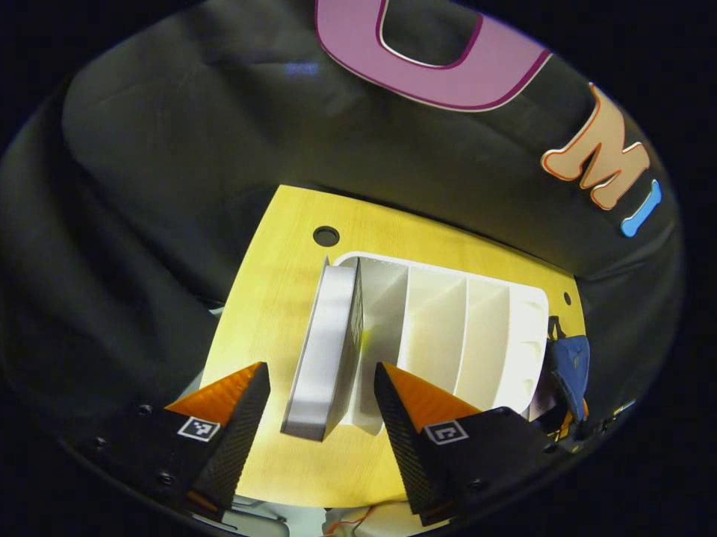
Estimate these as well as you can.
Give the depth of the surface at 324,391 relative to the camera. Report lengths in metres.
From the lens, the surface at 324,391 is about 0.122 meters away.
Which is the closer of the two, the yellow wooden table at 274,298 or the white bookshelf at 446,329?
Checking the yellow wooden table at 274,298 against the white bookshelf at 446,329, the one with less depth is the white bookshelf.
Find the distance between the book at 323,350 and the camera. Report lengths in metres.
Relative to the camera, the book at 323,350 sits at a depth of 0.137 meters.
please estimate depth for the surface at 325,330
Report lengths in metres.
The surface at 325,330 appears at a camera distance of 0.146 meters.
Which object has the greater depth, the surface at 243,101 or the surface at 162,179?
Comparing the surface at 162,179 and the surface at 243,101, the more distant object is the surface at 162,179.
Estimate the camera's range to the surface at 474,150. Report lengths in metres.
The surface at 474,150 appears at a camera distance of 0.298 meters.
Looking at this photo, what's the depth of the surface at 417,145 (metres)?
The camera is separated from the surface at 417,145 by 0.312 meters.
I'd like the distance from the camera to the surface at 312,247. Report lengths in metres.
The distance from the camera to the surface at 312,247 comes out to 0.425 meters.
